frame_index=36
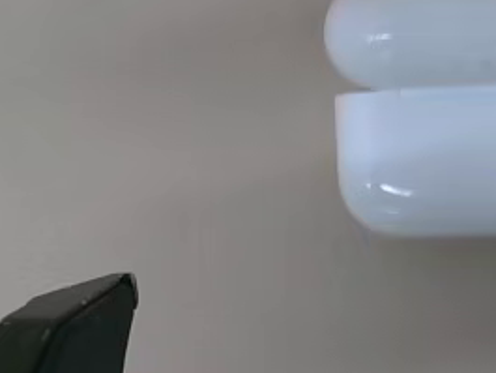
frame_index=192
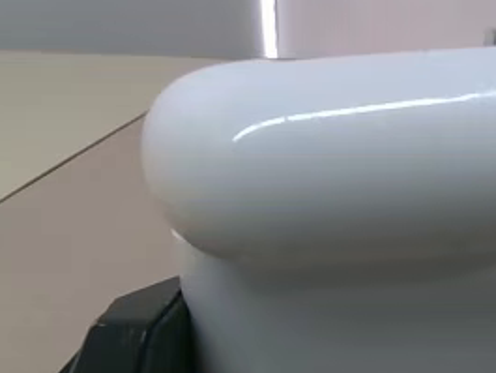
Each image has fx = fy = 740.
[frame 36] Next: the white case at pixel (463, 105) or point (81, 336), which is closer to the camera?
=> point (81, 336)
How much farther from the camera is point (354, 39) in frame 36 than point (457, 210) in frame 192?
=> 64 millimetres
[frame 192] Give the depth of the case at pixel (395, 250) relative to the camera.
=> 76 millimetres
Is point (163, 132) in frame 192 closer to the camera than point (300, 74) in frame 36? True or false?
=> true
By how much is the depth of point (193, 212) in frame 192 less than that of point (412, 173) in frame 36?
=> 62 millimetres
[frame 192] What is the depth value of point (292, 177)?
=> 72 millimetres
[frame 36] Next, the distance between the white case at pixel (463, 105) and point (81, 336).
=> 84 millimetres
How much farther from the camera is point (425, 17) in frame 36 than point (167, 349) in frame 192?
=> 49 millimetres
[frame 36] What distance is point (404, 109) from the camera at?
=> 137 millimetres
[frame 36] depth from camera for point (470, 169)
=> 132 millimetres
